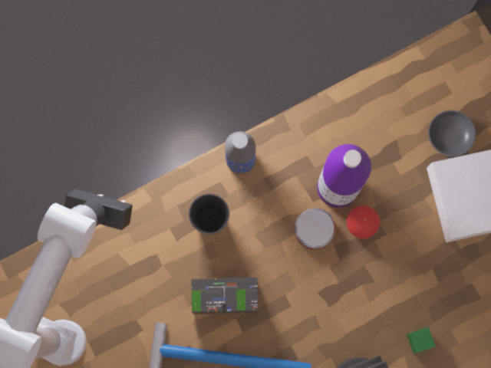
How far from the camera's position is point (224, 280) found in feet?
6.583

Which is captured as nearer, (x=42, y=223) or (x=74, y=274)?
(x=42, y=223)

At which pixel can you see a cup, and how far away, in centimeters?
(209,214), 210.7 centimeters

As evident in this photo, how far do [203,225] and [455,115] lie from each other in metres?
0.593

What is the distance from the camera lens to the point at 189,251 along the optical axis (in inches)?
82.55

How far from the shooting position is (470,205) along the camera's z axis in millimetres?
2055

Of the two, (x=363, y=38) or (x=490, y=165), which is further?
(x=363, y=38)

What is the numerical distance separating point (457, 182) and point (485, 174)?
61 millimetres

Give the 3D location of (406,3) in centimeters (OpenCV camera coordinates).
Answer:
(51.7, -57.9, 315.9)

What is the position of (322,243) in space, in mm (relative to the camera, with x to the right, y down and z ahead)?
(161, 124, 2064)

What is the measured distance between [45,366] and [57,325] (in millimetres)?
186

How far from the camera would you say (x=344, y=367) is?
201.8 cm

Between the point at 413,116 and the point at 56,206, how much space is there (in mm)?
844

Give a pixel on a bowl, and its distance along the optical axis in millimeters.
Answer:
(452,133), 2138 millimeters

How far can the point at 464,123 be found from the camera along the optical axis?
2134 millimetres

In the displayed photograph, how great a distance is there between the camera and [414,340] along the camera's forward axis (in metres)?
2.022

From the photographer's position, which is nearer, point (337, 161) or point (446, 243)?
point (337, 161)

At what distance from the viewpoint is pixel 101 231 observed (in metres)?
2.105

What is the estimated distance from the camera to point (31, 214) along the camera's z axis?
303.7cm
